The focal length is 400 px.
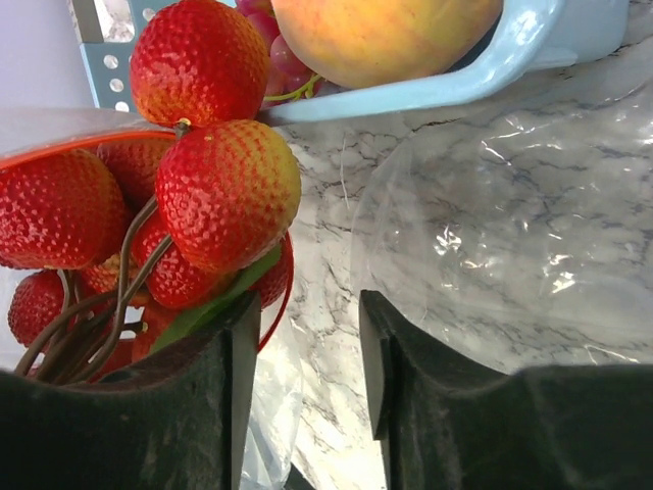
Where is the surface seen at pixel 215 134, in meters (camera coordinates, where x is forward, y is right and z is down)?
(0.108, -0.030, -0.030)

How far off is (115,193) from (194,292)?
3.9cm

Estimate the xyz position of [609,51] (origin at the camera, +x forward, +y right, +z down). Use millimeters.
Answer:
(119, 85, -59)

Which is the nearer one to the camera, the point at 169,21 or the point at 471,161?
the point at 169,21

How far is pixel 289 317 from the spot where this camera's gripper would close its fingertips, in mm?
176

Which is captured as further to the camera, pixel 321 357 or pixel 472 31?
pixel 321 357

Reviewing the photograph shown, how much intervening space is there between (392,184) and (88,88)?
60.1 centimetres

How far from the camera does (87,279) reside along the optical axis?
134 millimetres

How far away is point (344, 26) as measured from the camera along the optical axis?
109 millimetres

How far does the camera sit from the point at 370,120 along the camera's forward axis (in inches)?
7.91

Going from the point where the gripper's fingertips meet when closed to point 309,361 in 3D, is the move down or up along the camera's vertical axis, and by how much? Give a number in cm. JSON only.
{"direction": "down", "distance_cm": 7.2}

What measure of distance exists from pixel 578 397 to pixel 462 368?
0.138 feet

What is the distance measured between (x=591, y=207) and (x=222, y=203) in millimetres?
122

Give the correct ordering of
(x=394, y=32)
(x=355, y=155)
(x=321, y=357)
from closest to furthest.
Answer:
1. (x=394, y=32)
2. (x=355, y=155)
3. (x=321, y=357)

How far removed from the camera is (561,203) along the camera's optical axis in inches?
5.64

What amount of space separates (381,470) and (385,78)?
0.857 feet

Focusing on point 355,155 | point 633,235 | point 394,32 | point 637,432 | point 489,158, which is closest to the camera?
point 637,432

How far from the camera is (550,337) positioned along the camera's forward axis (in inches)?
6.31

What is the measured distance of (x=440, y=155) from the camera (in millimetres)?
176

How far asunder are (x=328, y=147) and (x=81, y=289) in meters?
0.14

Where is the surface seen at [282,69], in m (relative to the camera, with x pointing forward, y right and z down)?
(0.187, -0.022, -0.082)

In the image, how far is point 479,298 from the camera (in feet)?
0.59

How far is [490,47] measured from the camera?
66 mm

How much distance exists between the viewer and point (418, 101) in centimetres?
7.9

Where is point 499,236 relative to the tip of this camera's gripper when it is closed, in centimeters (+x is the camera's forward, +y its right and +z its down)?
(1.6, 7.7, -2.3)

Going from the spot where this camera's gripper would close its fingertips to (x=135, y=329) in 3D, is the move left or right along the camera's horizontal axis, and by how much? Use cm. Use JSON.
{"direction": "left", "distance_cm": 5.7}

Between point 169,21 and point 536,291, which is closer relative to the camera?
point 169,21
